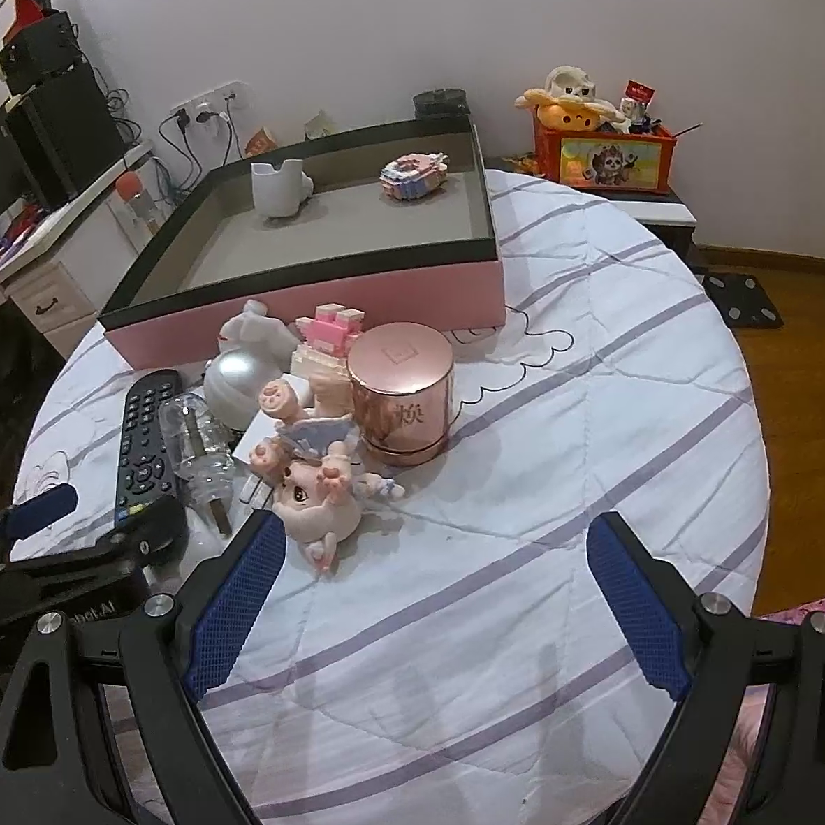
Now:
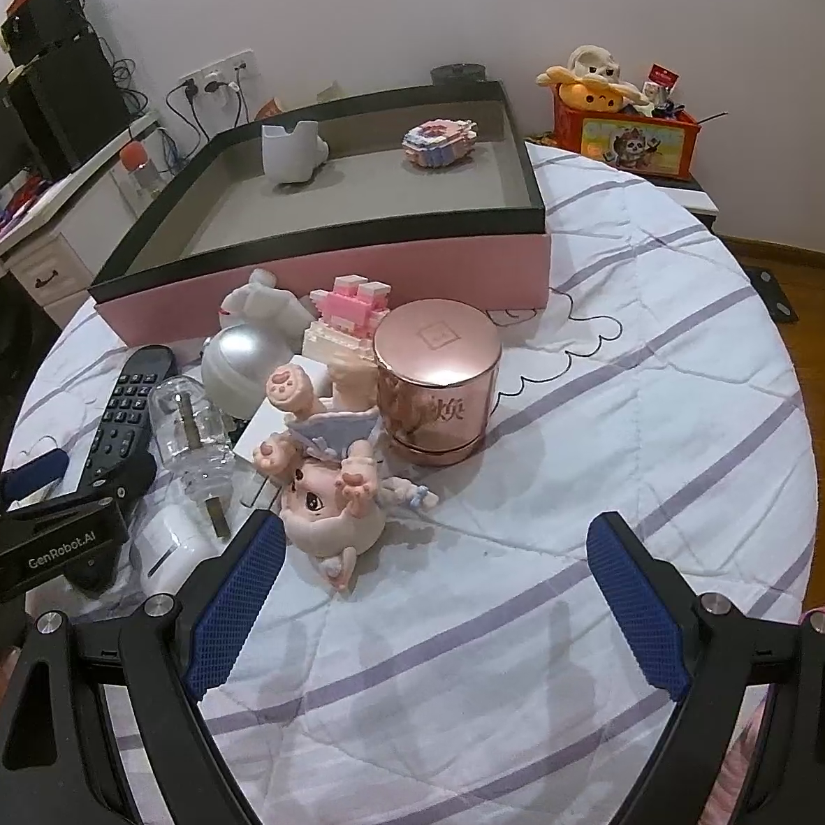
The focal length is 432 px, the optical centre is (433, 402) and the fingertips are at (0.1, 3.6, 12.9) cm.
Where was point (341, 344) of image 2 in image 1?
[322, 363]
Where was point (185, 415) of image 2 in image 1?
[191, 428]
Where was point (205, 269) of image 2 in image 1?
[203, 301]
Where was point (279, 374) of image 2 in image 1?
[269, 388]
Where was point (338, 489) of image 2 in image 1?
[319, 481]
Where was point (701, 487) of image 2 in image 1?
[644, 476]
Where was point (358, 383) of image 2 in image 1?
[334, 395]
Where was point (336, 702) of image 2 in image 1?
[321, 670]
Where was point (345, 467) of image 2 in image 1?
[324, 463]
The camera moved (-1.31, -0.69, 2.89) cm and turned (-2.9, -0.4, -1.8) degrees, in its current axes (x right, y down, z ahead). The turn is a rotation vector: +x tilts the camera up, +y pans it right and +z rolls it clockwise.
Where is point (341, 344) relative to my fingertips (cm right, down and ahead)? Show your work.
Same point in image 1: (322, 363)
Lens distortion: small
Without the rotation = (322, 363) rotated by (2.9, 0.4, 1.8) degrees = (326, 337)
Shift in x = 326 - 341 = -15 px
Pixels from centre = 326 - 433 = -107 px
Depth = (focal length * move right - pixels from centre * move ahead) / shift = (432 * (-1.31) - (-107) * 2.89) / (-15) = (-565.92 - (-309.23)) / (-15) = -256.69 / (-15) = 17.1 cm
Right of the camera = (x - centre x) * depth / focal length = (341 - 433) * 17.1 / 432 = -3.6 cm
Down from the camera = (y - centre y) * depth / focal length = (344 - 402) * 17.1 / 432 = -2.3 cm
Offset = (right, down, depth) - fingertips = (-3.6, -2.3, 17.1) - (0.1, 3.6, 12.9) = (-3.7, -5.9, 4.2) cm
Between the fingers? no
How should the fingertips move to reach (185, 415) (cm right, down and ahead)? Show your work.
Same point in image 1: (191, 428)
Lens distortion: significant, but it mostly cancels in the depth
Without the rotation = (191, 428) rotated by (2.9, 0.4, 1.8) degrees = (195, 399)
Shift in y = 399 - 415 = -16 px
Pixels from centre = 399 - 402 = -3 px
Depth = (focal length * move down - pixels from centre * move ahead) / shift = (432 * (-0.69) - (-3) * 2.89) / (-16) = (-298.08 - (-8.67)) / (-16) = -289.41 / (-16) = 18.1 cm
Right of the camera: about -11.8 cm
Down from the camera: about 0.6 cm
Offset = (right, down, depth) - fingertips = (-11.8, 0.6, 18.1) - (0.1, 3.6, 12.9) = (-11.9, -3.0, 5.2) cm
Between the fingers? no
